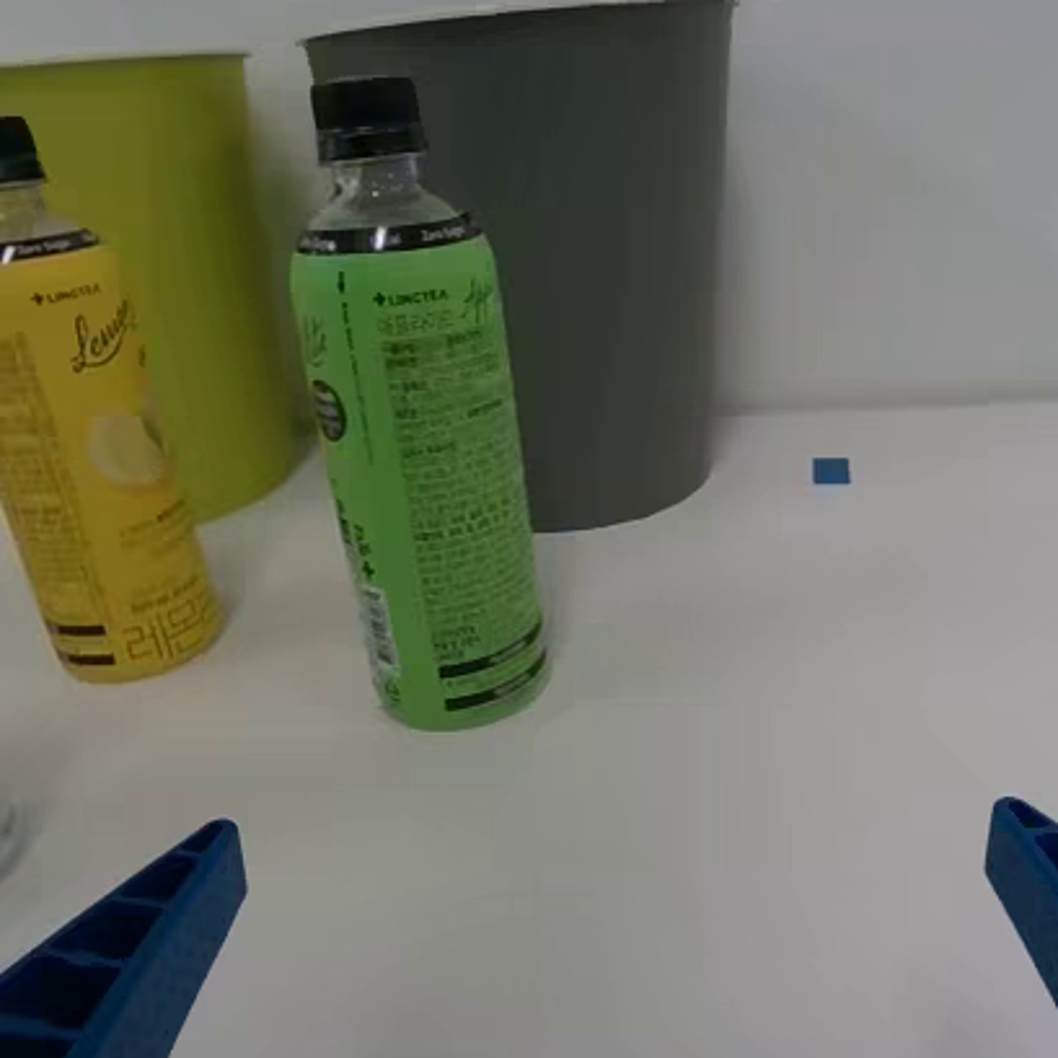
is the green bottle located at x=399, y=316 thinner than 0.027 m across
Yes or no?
No.

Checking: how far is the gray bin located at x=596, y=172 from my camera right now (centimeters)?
42.1 cm.

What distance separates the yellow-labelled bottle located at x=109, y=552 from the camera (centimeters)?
37.7 cm.

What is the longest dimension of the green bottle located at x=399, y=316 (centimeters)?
20.5 cm.

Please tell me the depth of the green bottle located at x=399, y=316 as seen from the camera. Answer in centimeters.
29.1 cm.

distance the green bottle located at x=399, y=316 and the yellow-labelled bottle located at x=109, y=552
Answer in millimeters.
168 mm.

